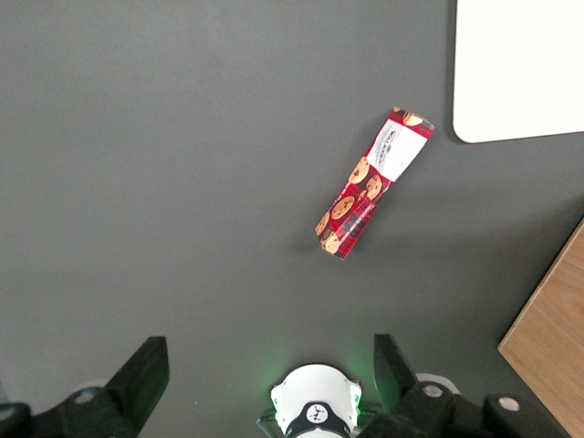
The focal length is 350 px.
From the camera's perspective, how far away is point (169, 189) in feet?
1.992

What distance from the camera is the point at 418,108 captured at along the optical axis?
1.826 ft

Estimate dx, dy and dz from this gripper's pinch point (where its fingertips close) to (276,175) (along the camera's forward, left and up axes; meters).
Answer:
(0.433, 0.019, 0.133)

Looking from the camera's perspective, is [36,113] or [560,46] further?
[36,113]

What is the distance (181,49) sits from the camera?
53.5 cm

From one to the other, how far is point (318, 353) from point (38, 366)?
585 millimetres

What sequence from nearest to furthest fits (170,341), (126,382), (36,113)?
(126,382), (36,113), (170,341)

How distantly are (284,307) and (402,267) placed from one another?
23.4 cm

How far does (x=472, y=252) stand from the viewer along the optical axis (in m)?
0.634

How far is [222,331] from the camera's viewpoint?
70.1cm

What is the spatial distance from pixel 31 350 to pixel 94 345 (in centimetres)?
13.5

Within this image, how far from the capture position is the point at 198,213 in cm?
62.0

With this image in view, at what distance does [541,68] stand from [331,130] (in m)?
0.326

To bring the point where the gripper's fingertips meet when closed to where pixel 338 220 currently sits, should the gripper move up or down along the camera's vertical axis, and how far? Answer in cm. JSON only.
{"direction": "up", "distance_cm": 5.8}

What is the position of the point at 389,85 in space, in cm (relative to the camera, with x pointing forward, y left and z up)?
(54.7, -14.7, 21.5)

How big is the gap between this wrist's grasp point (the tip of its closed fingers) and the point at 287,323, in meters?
0.547

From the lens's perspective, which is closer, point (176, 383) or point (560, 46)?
point (560, 46)

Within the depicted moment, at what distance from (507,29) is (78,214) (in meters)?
0.756

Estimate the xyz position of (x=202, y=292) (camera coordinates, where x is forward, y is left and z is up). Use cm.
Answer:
(67.3, 17.6, -13.1)

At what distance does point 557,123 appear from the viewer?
1.823 ft

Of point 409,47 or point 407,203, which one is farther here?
point 407,203

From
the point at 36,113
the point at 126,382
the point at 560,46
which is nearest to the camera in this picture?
the point at 126,382

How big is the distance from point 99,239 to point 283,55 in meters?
0.453

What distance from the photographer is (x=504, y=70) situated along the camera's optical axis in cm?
53.2

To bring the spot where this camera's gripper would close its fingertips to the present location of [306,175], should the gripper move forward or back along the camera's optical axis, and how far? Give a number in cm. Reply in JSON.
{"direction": "forward", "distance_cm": 43.2}

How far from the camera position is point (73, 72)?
0.548 meters

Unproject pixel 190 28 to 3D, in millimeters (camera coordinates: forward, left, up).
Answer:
(526, 156, 292)
